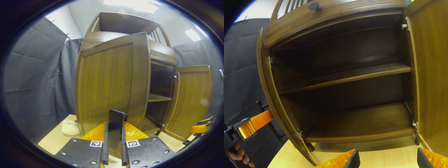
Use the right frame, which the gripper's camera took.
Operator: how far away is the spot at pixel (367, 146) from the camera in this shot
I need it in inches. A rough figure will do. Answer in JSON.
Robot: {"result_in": 10}
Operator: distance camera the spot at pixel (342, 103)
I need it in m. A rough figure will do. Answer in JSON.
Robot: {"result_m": 0.41}
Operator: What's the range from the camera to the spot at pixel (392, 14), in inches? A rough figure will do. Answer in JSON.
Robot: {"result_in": 6}
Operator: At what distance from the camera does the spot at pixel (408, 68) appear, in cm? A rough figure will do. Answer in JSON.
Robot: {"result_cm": 16}
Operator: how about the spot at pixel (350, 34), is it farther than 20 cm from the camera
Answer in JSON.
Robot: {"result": true}
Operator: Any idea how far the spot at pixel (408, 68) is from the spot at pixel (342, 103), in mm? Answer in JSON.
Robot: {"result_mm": 283}
